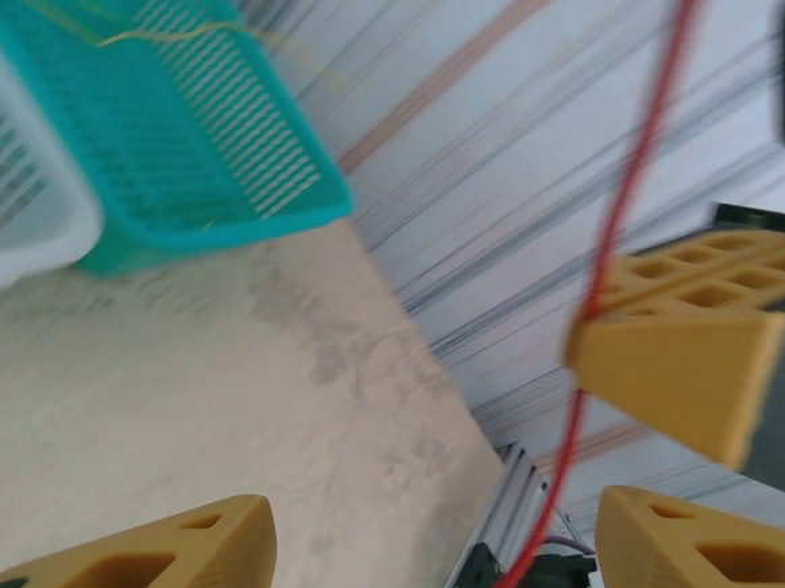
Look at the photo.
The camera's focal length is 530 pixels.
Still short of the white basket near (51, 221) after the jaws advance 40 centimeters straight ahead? no
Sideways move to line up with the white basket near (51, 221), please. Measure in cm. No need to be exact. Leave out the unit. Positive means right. -21
